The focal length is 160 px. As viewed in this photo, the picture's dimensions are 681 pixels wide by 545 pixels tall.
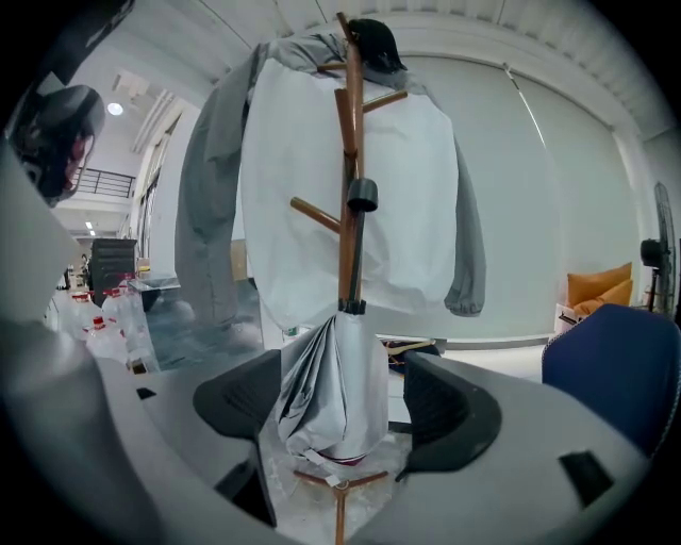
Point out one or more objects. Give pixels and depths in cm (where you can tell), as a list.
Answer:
- folded grey fabric umbrella (333, 374)
- brown wooden coat rack (347, 129): 16.0 cm

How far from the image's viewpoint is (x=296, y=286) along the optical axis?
0.788ft

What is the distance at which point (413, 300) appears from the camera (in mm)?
239

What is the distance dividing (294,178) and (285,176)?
1.4cm

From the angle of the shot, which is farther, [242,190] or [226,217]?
[226,217]

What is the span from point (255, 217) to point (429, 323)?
0.848 m

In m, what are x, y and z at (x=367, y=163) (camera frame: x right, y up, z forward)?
(0.040, 0.166, 0.214)

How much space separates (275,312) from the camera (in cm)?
21.7

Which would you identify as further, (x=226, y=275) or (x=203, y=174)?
(x=226, y=275)

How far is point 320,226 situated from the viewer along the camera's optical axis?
0.236 meters

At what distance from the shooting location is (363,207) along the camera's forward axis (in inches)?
7.01

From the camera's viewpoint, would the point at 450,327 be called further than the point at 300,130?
Yes

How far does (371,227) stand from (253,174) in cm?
18.1

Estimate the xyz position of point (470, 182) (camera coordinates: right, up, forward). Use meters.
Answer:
(0.271, 0.189, 0.255)

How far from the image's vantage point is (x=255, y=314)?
734 millimetres

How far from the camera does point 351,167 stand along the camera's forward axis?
19.5 centimetres

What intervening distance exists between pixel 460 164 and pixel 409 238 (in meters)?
0.227

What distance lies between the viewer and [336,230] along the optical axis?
0.217 m
